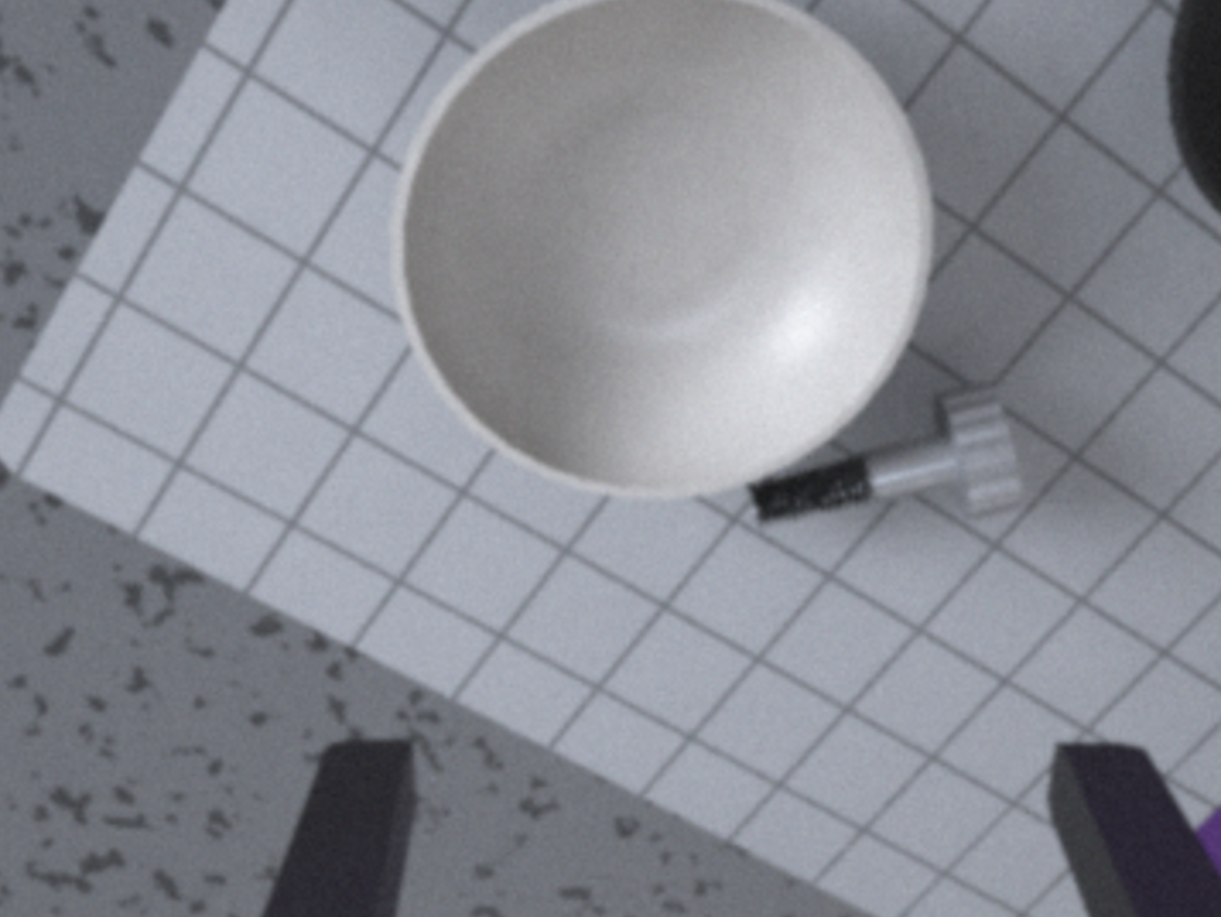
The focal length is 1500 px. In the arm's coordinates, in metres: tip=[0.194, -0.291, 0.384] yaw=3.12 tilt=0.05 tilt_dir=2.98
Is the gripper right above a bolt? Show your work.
Bolt: at (911, 467)
Spot straight below the gripper: (599, 56)
Offset right in the picture: about 0.087 m
Offset up in the picture: about -0.110 m
Picture right, in the arm's axes = (cos(yaw), sin(yaw)) = (cos(3.12), sin(3.12)) = (-1.000, 0.022)
Picture up, in the arm's axes = (-sin(yaw), cos(yaw)) = (-0.022, -1.000)
Move = offset right * picture right + offset up * picture up = 0.087 * (-1.000, 0.022) + (-0.110) * (-0.022, -1.000) = (-0.085, 0.112) m
Goal = tip + move = (0.194, -0.291) + (-0.085, 0.112) = (0.109, -0.179) m
Length of the move = sqrt((-0.085)^2 + 0.112^2) = 0.141 m
Lined up (within 0.02 m)? 0.141 >= 0.02, so no
